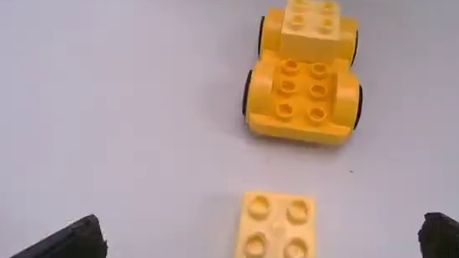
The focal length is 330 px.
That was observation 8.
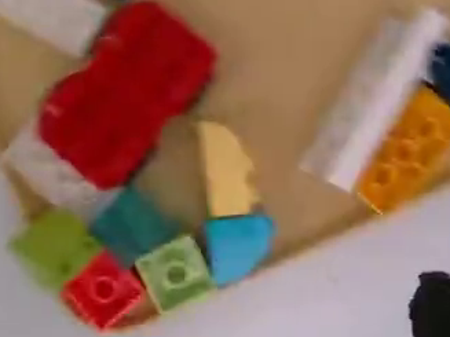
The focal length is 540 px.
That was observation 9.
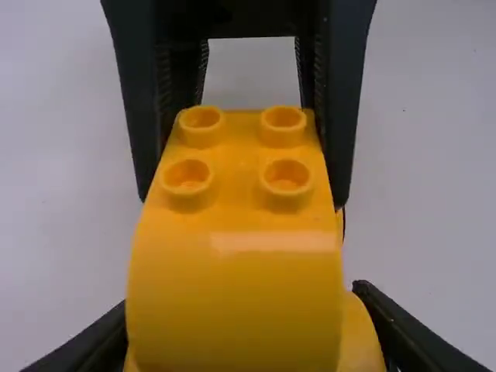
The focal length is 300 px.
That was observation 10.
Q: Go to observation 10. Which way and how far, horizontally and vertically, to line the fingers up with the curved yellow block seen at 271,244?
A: Right: 0.2 centimetres, up: 4.3 centimetres.
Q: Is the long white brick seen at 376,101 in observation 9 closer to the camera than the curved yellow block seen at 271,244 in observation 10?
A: No.
